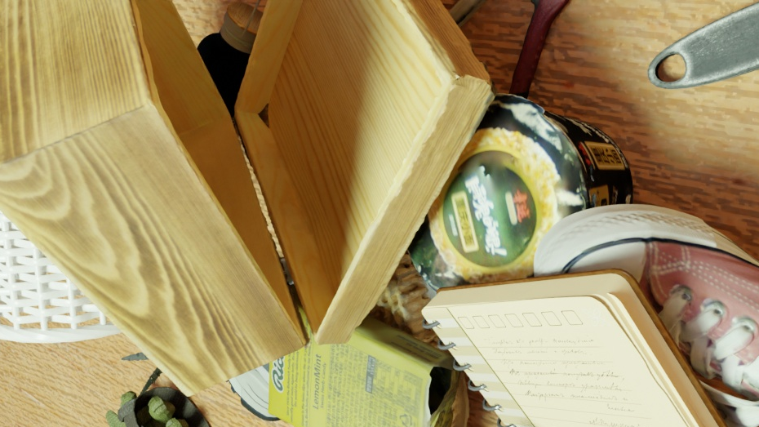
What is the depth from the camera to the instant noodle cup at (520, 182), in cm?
49.5
